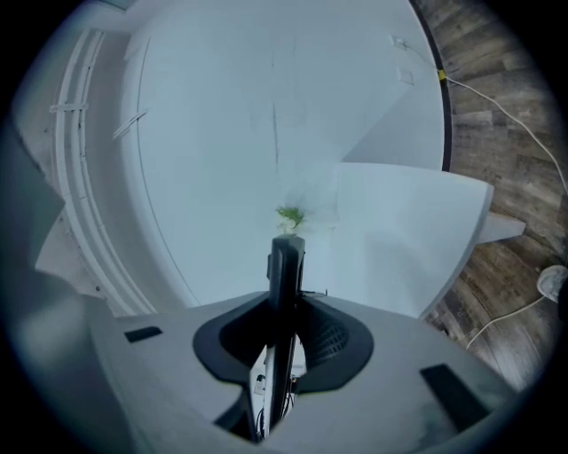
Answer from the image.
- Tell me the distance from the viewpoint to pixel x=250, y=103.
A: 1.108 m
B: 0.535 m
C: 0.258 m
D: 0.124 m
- B
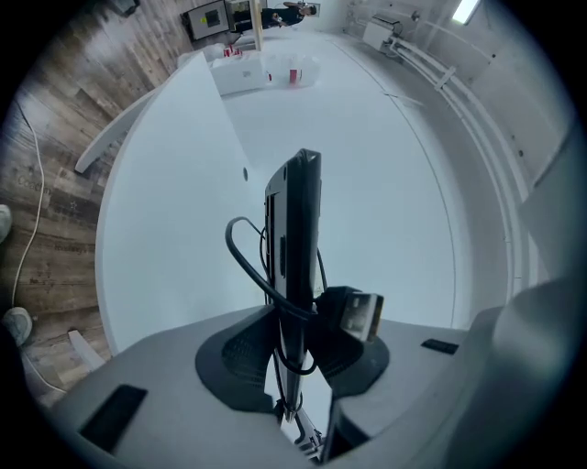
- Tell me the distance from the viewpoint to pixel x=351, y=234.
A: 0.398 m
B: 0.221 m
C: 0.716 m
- C
